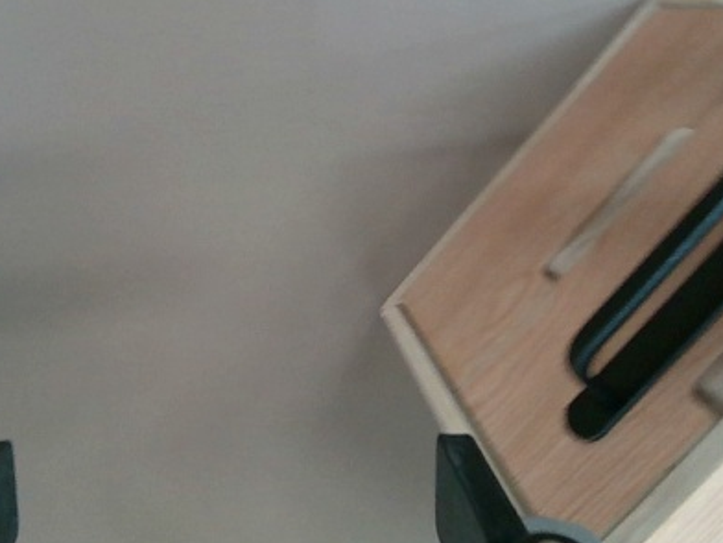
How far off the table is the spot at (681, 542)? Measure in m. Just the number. 0.318
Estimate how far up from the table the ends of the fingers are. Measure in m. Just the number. 0.402
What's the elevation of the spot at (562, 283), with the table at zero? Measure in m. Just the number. 0.168
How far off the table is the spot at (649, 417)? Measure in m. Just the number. 0.277
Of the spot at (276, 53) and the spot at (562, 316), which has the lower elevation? spot at (276, 53)
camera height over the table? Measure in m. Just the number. 0.547
